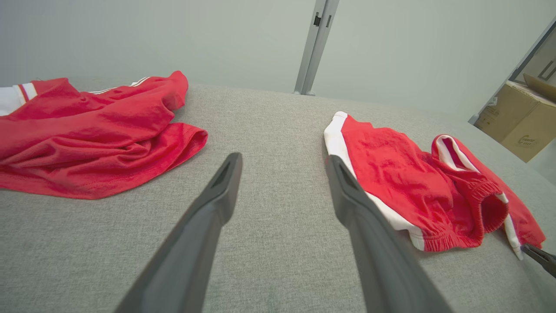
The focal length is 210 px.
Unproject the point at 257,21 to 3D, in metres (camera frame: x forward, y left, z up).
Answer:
(0.602, 0.056, 0.369)

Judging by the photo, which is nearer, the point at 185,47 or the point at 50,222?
the point at 50,222

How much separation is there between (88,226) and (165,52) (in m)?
0.58

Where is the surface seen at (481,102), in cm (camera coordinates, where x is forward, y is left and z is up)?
(98.7, -98.9, 23.3)

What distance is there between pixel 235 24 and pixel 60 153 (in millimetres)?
559

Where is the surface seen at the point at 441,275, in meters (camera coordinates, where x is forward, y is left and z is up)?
(0.203, -0.164, -0.125)

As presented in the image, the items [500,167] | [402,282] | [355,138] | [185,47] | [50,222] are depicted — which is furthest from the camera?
[185,47]

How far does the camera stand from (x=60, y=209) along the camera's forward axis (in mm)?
174

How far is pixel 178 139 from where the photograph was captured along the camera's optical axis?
240 mm

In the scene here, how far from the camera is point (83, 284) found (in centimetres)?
14.3

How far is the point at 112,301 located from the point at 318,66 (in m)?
0.77

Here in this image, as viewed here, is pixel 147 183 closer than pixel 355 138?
Yes

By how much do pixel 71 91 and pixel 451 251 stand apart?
463 mm

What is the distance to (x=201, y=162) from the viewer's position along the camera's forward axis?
0.799 ft

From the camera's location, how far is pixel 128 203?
19.1 cm

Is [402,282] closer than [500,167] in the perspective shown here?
Yes

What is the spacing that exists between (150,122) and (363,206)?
0.22 metres

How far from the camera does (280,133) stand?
315mm

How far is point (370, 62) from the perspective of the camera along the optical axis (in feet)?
2.51

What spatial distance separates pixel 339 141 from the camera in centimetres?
28.6

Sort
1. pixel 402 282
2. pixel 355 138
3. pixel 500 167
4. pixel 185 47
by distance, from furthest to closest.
1. pixel 185 47
2. pixel 500 167
3. pixel 355 138
4. pixel 402 282

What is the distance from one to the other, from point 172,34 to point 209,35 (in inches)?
3.82

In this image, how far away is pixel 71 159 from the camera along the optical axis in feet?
0.58
